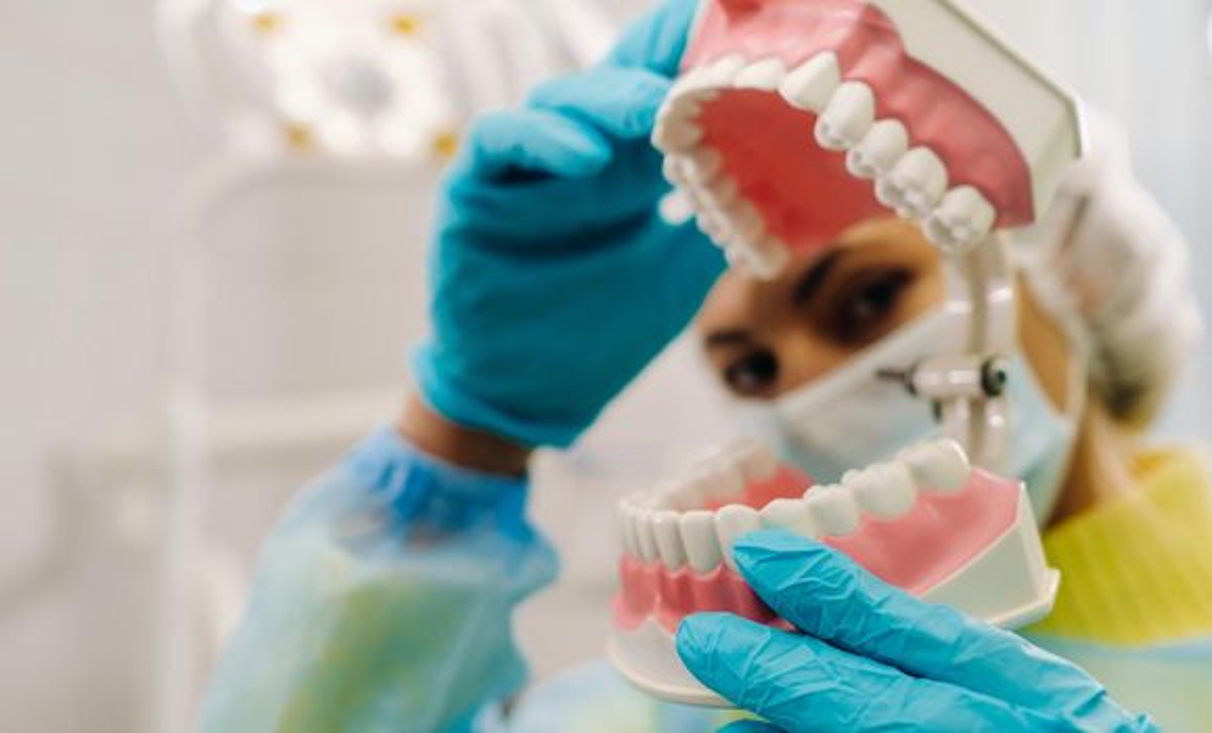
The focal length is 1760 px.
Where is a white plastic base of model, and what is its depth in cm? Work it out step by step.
Pixel: (968, 589)
Edges: (620, 673), (1056, 572)
Size in pixels = sqrt((1056 - 620)^2 + (673 - 572)^2) = 448 px
True size ≈ 11.5 cm
Distance from the camera = focal length * true size / size in pixels = 1760 * 11.5 / 448 = 45.2 cm
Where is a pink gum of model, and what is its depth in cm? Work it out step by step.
Pixel: (869, 545)
Edges: (614, 612), (1016, 512)
Size in pixels = sqrt((1016 - 614)^2 + (612 - 512)^2) = 414 px
True size ≈ 10.8 cm
Distance from the camera = focal length * true size / size in pixels = 1760 * 10.8 / 414 = 45.9 cm
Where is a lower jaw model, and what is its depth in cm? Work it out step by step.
Pixel: (853, 516)
Edges: (622, 570), (1033, 520)
Size in pixels = sqrt((1033 - 622)^2 + (570 - 520)^2) = 414 px
True size ≈ 10.8 cm
Distance from the camera = focal length * true size / size in pixels = 1760 * 10.8 / 414 = 45.9 cm
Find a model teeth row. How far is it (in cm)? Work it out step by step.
Pixel: (798, 516)
Edges: (622, 528), (970, 470)
Size in pixels = sqrt((970 - 622)^2 + (528 - 470)^2) = 353 px
True size ≈ 9.3 cm
Distance from the camera = focal length * true size / size in pixels = 1760 * 9.3 / 353 = 46.4 cm
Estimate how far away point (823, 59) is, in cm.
45.3
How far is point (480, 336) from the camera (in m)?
0.62
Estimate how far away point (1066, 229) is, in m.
0.74
